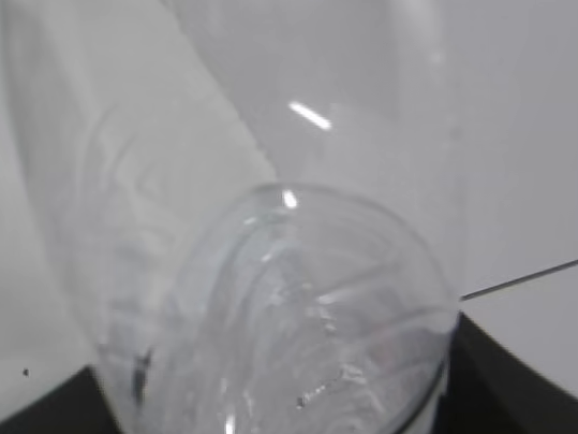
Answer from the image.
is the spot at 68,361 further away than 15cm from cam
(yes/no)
Yes.
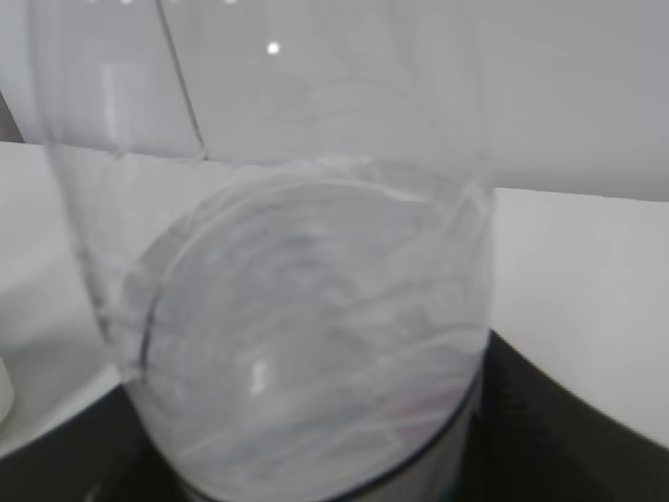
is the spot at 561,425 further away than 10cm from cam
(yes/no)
No.
